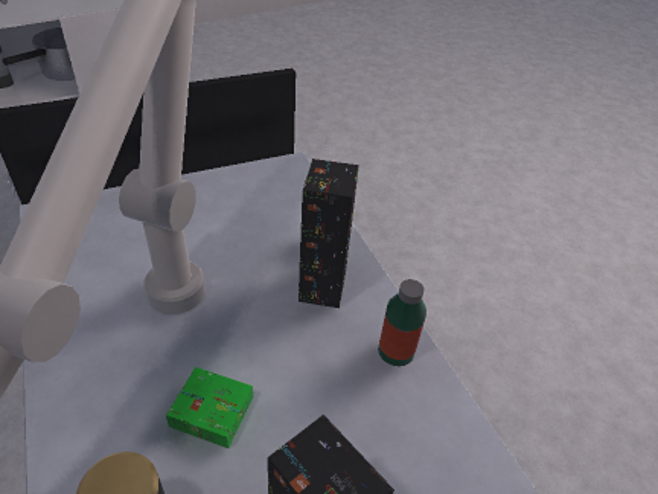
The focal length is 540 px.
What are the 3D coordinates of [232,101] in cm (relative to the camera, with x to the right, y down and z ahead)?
(-19.1, -28.6, 105.7)

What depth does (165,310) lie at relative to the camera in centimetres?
76.7

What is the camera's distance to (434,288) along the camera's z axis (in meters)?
1.982

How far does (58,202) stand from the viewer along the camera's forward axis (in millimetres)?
447

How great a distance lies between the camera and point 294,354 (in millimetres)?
741

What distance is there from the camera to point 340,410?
683 mm

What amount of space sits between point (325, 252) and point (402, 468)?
0.942 ft

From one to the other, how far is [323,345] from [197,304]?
197 millimetres

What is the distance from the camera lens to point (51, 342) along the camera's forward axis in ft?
1.420

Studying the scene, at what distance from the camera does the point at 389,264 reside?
6.756 feet

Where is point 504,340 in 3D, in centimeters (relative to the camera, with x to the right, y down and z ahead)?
(59.1, 31.6, 182.8)

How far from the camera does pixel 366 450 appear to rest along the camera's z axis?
0.647m

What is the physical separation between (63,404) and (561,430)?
55.94 inches

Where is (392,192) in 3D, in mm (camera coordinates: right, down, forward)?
(279, -238, 2391)

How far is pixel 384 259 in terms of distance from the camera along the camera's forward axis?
81.73 inches
